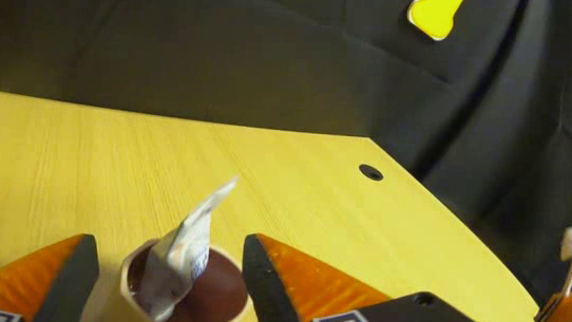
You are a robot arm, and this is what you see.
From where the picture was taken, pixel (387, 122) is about 740 mm away.
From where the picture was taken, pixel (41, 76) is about 326 mm away.
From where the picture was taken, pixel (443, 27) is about 560 mm away.
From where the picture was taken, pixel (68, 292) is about 92 mm away.
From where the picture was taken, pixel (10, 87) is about 316 mm away.
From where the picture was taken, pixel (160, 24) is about 339 mm away.
